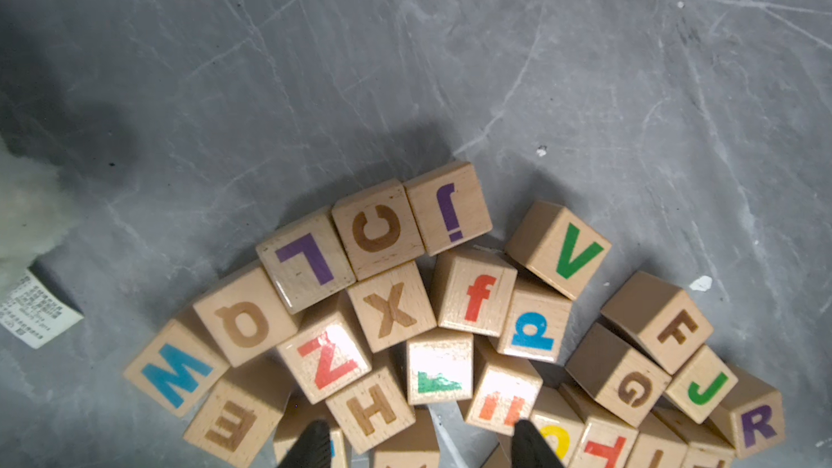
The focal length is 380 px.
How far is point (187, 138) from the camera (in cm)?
16.0
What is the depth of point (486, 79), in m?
0.17
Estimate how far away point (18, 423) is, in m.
0.17
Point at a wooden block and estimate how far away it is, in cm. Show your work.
Position in the image: (562, 250)
Edge pixels: (522, 221), (594, 273)
Size in the image = sqrt((594 - 522)^2 + (273 - 221)^2) = 89 px
Physical size ≈ 3.8 cm
Distance from the camera = focal length * physical size / size in the image = 380 * 3.8 / 89 = 16.2 cm
